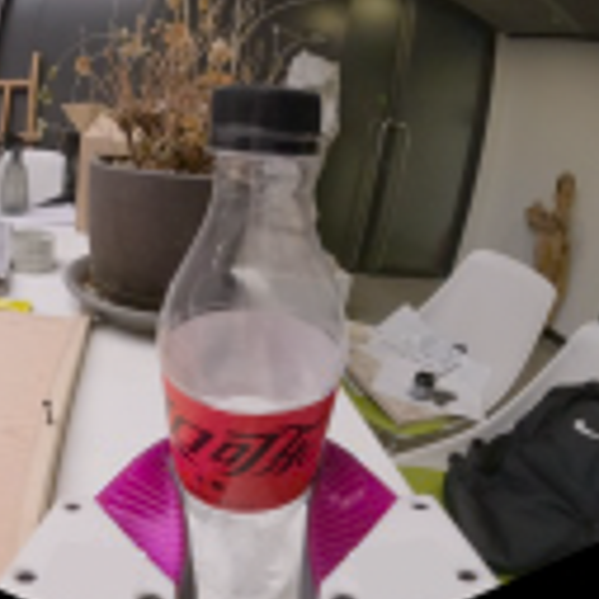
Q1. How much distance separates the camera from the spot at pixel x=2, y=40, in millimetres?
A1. 1591 millimetres or so.

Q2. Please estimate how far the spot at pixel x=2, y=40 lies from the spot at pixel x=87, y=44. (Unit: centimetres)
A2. Approximately 58.2 centimetres.

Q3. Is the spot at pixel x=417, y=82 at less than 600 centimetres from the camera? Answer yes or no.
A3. yes

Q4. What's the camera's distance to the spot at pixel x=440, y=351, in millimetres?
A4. Around 1185 millimetres.

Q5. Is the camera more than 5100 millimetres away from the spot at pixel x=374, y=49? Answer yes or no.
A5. no

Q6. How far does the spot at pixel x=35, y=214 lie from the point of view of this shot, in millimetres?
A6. Depth: 866 millimetres.

